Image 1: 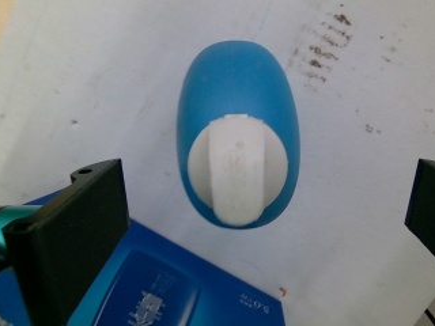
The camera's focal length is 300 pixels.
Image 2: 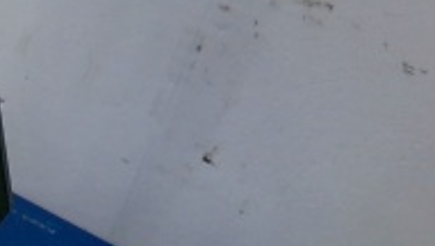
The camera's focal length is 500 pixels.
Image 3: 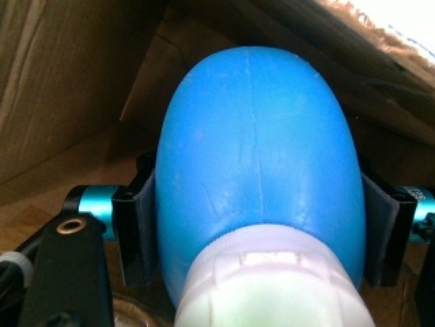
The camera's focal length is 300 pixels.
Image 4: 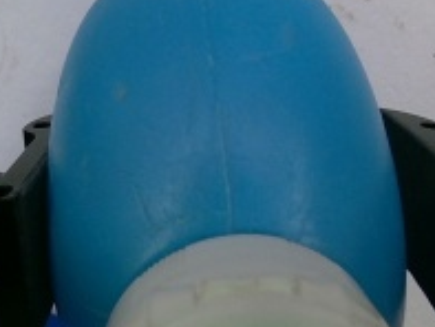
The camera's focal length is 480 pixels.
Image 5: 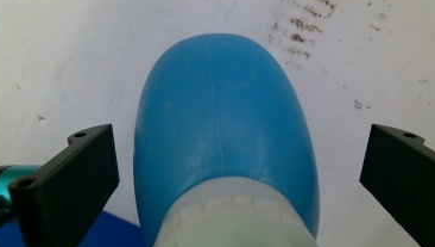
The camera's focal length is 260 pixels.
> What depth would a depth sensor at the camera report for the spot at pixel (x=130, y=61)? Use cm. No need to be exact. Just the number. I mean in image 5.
22
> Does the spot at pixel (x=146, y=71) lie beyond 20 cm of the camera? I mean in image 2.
Yes
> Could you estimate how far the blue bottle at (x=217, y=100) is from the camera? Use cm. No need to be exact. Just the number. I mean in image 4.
8
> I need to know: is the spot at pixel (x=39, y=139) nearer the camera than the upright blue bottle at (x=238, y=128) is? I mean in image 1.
No
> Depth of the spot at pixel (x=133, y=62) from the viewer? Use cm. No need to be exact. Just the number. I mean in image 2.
34
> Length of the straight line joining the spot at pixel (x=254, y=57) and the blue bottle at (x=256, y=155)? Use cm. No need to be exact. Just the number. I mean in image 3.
3
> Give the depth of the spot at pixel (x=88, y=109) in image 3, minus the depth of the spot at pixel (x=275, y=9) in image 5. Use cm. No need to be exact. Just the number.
-6
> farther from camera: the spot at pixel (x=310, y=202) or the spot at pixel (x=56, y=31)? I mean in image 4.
spot at pixel (x=56, y=31)
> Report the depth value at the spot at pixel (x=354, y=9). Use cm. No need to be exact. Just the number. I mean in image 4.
22
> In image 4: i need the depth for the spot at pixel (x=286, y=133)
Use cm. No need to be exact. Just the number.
8
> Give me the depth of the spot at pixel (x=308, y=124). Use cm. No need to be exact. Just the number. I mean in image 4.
8
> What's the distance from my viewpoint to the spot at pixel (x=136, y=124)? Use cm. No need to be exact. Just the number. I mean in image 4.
8
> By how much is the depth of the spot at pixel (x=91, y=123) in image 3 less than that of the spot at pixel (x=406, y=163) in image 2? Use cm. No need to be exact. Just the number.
16
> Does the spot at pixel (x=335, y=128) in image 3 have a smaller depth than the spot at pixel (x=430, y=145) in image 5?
Yes
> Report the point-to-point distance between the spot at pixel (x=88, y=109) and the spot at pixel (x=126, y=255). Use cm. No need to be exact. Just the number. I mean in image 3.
10
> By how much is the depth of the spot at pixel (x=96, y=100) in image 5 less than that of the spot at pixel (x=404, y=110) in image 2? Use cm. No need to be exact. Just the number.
10
